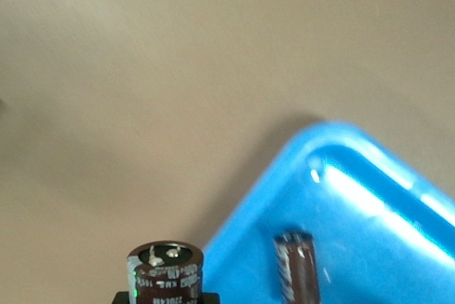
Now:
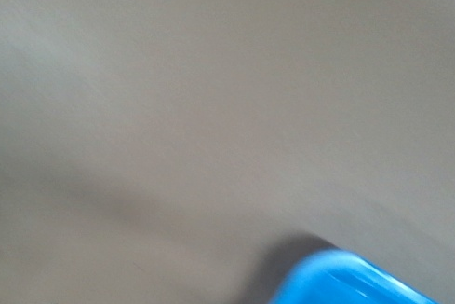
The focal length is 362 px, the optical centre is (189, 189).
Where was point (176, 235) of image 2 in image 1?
[177, 102]
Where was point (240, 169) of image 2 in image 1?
[247, 38]
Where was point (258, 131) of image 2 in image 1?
out of view
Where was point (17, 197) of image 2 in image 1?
[24, 52]
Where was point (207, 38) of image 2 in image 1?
out of view
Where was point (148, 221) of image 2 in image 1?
[150, 86]
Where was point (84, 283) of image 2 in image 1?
[84, 145]
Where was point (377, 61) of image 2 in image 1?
out of view
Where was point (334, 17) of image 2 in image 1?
out of view
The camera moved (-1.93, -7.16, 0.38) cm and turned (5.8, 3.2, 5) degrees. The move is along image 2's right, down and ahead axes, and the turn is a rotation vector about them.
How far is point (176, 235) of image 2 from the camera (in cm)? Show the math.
In image 1: (177, 102)
Lens distortion: small
Corrected for the turn = (177, 102) rotated by (-5.8, -3.2, -5) degrees = (151, 142)
Shift in y = 142 - 235 = -93 px
Pixels from centre = 142 - 189 = -47 px
Depth = (focal length * move down - pixels from centre * move ahead) / shift = (362 * (-7.16) - (-47) * 0.38) / (-93) = (-2591.92 - (-17.86)) / (-93) = -2574.06 / (-93) = 27.7 cm
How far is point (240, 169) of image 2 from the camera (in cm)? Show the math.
In image 1: (247, 38)
Lens distortion: small
Corrected for the turn = (247, 38) rotated by (-5.8, -3.2, -5) degrees = (214, 77)
Shift in y = 77 - 169 = -92 px
Pixels from centre = 77 - 189 = -112 px
Depth = (focal length * move down - pixels from centre * move ahead) / shift = (362 * (-7.16) - (-112) * 0.38) / (-92) = (-2591.92 - (-42.56)) / (-92) = -2549.36 / (-92) = 27.7 cm
